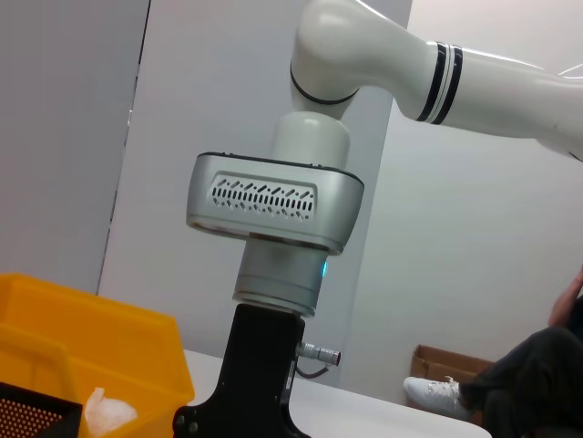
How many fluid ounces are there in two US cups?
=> 16 fluid ounces
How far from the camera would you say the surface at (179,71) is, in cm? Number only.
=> 88.6
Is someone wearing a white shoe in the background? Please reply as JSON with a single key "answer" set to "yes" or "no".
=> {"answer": "yes"}
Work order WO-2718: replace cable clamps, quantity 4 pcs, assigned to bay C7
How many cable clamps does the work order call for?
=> 4 pcs
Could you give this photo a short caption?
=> Robot arm above a white table
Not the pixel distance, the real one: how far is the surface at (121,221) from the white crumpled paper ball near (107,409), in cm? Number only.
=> 47.4
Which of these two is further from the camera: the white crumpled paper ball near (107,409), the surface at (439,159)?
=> surface at (439,159)
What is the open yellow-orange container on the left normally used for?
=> It is normally used for holding and carrying loose items.
